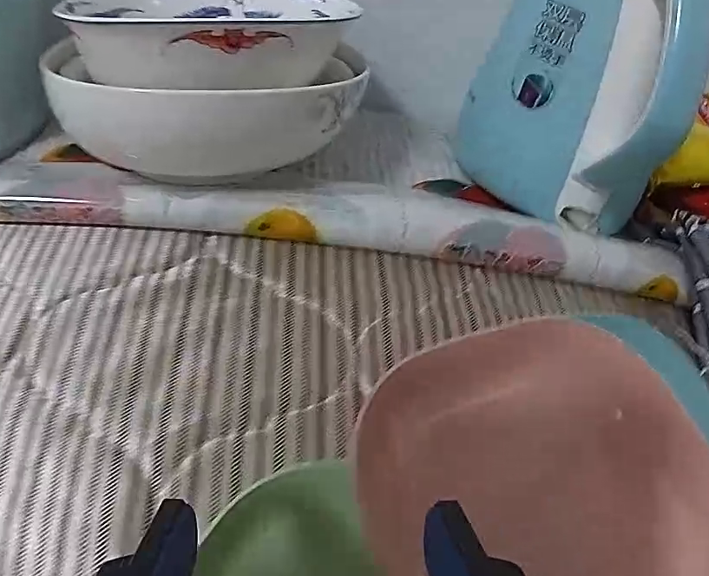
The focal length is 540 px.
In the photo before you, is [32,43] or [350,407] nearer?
[350,407]

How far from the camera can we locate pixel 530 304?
11.65 inches

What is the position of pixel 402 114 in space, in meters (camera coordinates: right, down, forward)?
(0.042, -0.150, 0.441)

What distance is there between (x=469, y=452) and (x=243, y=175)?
181 mm

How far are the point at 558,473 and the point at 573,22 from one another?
10.06 inches

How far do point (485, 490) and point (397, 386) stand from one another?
47 millimetres

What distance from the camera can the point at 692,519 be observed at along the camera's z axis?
15.5cm

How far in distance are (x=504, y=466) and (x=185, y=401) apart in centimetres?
12.7

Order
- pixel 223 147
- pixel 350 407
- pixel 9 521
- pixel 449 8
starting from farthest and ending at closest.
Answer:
pixel 449 8
pixel 223 147
pixel 350 407
pixel 9 521

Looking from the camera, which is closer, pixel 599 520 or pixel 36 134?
pixel 599 520

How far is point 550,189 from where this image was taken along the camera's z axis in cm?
32.2

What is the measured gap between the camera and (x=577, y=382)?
184 mm

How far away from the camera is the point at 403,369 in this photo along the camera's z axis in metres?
0.16

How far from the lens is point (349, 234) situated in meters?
0.28

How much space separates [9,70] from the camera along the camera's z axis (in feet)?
0.89

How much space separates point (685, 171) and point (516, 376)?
31.0cm

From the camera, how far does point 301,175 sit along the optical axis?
0.34 meters

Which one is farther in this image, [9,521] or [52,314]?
[52,314]

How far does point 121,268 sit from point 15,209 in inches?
2.96

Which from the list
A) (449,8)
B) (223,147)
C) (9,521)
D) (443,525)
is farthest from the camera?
(449,8)

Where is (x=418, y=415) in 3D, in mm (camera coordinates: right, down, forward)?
(21, 40, 166)

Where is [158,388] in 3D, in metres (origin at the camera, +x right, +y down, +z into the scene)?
(-0.081, 0.040, 0.207)

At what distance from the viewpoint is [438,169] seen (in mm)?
380
